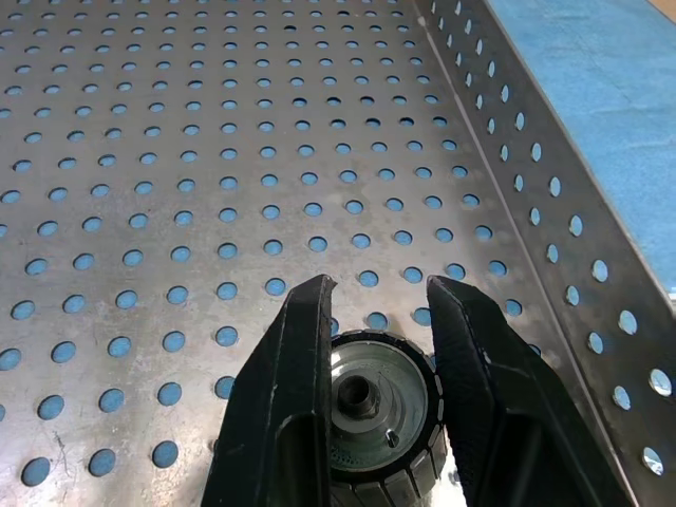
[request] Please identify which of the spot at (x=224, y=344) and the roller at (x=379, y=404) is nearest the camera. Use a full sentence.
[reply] In the depth comparison of the spot at (x=224, y=344) and the roller at (x=379, y=404), the closer one is the roller at (x=379, y=404).
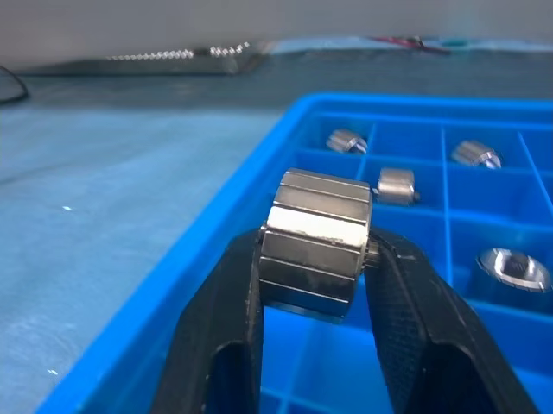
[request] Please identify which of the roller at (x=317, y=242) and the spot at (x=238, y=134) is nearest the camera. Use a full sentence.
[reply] In the depth comparison of the roller at (x=317, y=242) and the spot at (x=238, y=134), the closer one is the roller at (x=317, y=242).
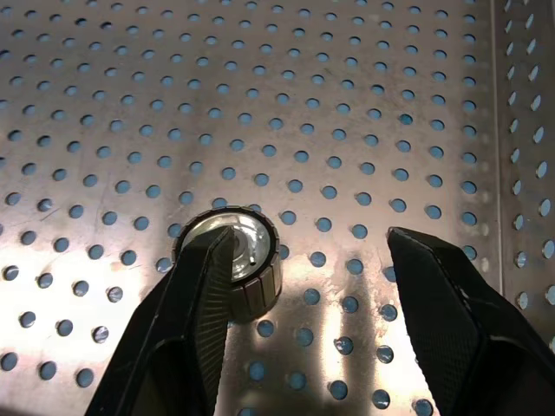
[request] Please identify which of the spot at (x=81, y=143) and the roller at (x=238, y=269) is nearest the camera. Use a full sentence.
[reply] In the depth comparison of the spot at (x=81, y=143) and the roller at (x=238, y=269), the closer one is the roller at (x=238, y=269).
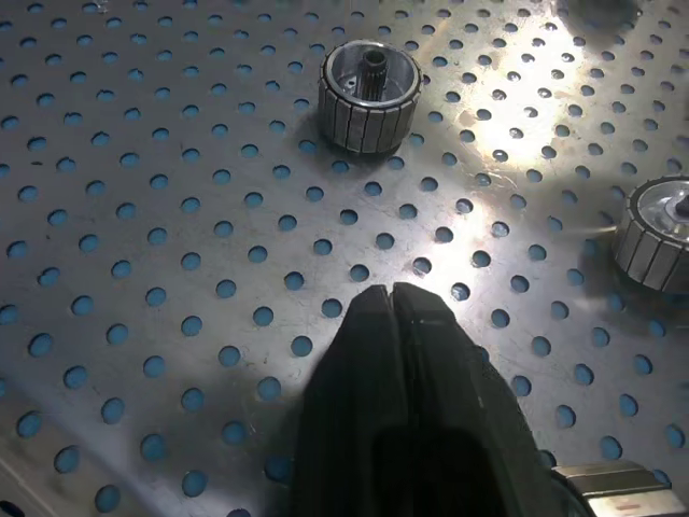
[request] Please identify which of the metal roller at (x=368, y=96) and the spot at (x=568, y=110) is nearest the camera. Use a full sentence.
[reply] In the depth comparison of the metal roller at (x=368, y=96) and the spot at (x=568, y=110), the closer one is the metal roller at (x=368, y=96).
